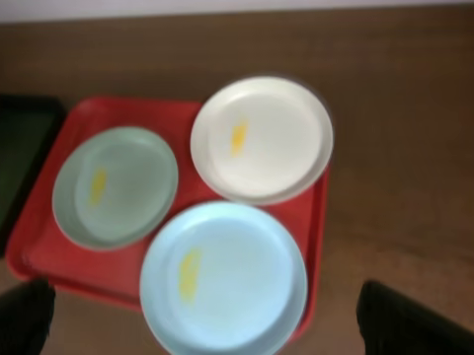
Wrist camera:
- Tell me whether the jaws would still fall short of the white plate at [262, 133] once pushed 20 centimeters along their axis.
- Yes
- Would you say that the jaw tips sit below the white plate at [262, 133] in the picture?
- Yes.
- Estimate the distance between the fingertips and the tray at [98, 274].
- About 35.7 centimeters.
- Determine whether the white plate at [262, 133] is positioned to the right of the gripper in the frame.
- Yes
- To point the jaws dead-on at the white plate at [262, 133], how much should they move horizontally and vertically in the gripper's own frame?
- 7.9 centimeters to the right, then 6.0 centimeters down.
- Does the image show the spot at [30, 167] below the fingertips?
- No.
